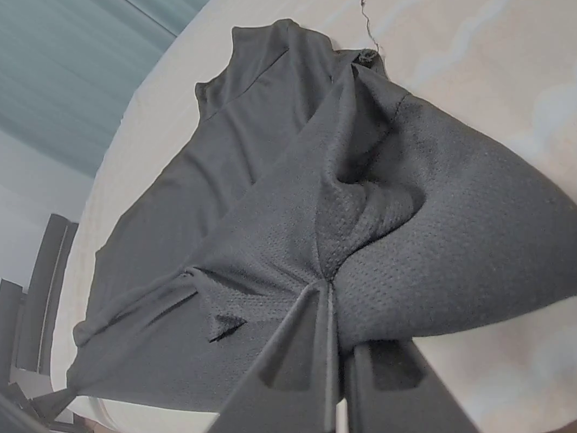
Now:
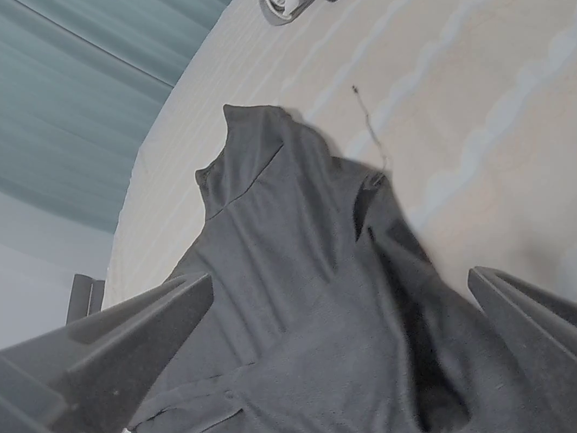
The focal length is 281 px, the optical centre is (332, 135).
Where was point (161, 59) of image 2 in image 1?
[170, 9]
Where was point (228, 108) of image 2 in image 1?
[237, 30]
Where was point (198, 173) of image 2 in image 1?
[198, 87]
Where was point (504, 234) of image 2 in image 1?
[486, 90]
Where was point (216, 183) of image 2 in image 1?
[215, 93]
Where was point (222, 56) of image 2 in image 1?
[235, 0]
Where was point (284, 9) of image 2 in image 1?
out of view
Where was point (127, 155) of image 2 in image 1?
[121, 99]
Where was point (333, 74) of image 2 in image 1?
out of view
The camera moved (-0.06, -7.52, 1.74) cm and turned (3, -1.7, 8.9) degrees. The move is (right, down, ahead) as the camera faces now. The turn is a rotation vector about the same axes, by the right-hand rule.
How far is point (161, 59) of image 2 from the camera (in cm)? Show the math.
Same point in image 1: (170, 9)
Lens distortion: too large to triangulate
Depth by eye ≈ 147.1 cm
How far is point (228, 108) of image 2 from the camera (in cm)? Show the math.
Same point in image 1: (237, 30)
Lens distortion: too large to triangulate
Depth by eye ≈ 39.4 cm
